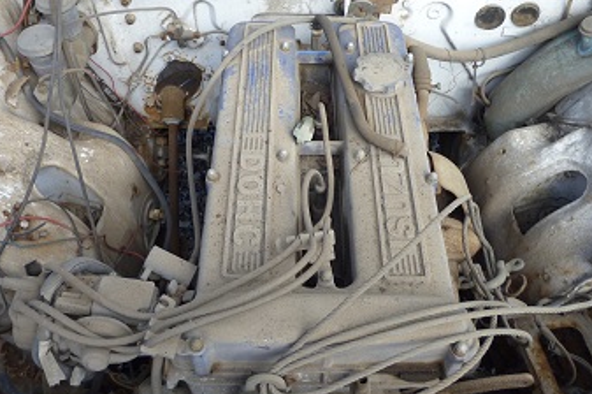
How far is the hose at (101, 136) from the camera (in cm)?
85.4
